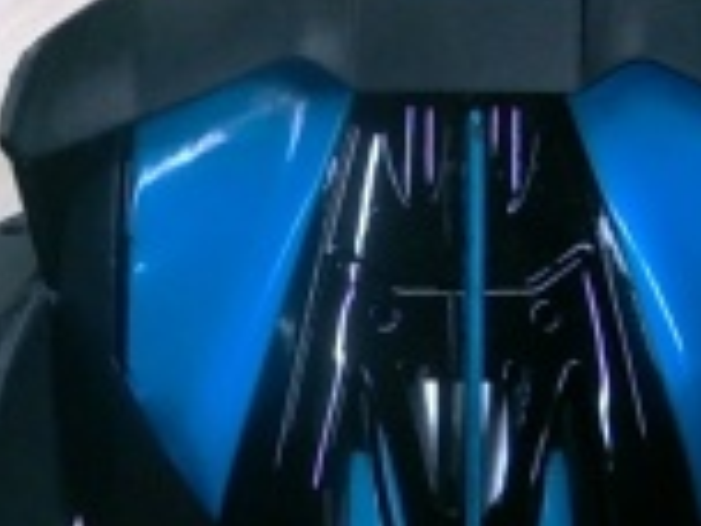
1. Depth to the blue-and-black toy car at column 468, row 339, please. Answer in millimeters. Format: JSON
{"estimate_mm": 74}
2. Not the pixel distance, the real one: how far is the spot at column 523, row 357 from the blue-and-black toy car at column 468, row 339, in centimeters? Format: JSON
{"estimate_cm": 0.4}
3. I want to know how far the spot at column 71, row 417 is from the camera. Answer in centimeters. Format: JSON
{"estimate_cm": 8.1}
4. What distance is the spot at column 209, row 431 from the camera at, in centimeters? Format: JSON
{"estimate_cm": 7.6}
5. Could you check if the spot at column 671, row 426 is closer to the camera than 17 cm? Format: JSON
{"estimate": true}
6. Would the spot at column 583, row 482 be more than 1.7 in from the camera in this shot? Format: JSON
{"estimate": true}
